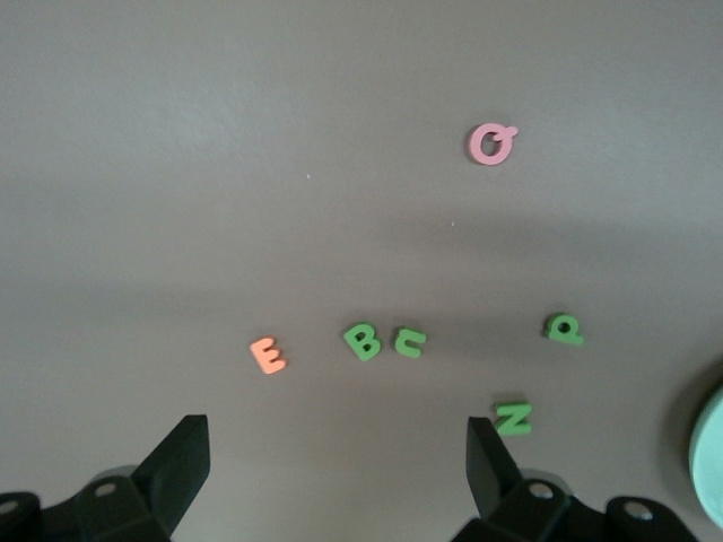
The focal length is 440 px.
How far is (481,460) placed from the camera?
0.425 ft

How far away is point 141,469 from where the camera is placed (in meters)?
0.115

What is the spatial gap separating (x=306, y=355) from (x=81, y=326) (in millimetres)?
204

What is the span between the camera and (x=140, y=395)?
1.335 feet

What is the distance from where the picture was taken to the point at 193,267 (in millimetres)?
378

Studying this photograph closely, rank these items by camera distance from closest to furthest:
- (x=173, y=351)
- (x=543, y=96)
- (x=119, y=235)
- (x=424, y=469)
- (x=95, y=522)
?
1. (x=95, y=522)
2. (x=543, y=96)
3. (x=119, y=235)
4. (x=173, y=351)
5. (x=424, y=469)

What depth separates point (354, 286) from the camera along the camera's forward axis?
1.255 ft

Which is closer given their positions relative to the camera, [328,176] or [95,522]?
[95,522]

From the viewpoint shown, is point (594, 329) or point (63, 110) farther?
point (594, 329)

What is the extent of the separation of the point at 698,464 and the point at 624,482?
66 mm

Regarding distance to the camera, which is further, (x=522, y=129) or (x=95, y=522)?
(x=522, y=129)

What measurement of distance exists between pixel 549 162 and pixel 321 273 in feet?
0.695

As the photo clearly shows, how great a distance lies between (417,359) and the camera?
15.70 inches

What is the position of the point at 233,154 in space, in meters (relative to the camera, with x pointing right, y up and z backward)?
(-0.108, 0.099, -0.356)

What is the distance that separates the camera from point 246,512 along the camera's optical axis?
0.437 m

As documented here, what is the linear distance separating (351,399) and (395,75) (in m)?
0.283

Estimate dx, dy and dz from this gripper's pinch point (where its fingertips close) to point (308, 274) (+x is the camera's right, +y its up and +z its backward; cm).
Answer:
(-3.8, 6.3, -21.6)

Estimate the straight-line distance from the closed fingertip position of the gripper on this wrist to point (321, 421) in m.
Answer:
0.262

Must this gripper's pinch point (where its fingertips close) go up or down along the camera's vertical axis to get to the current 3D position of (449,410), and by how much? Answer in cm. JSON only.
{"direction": "down", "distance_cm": 6.4}

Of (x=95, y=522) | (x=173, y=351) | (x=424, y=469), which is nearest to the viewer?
(x=95, y=522)

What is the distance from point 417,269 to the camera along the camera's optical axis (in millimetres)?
379

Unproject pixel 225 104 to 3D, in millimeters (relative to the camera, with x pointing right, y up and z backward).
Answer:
(-111, 137, -347)

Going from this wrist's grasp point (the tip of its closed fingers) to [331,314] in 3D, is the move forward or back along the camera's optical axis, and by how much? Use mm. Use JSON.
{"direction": "forward", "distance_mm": 224}

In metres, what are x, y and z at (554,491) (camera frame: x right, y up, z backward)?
(0.044, -0.051, -0.102)

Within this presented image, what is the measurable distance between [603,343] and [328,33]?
0.355 metres

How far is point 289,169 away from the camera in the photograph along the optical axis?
0.360 meters

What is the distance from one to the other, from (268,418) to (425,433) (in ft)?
0.491
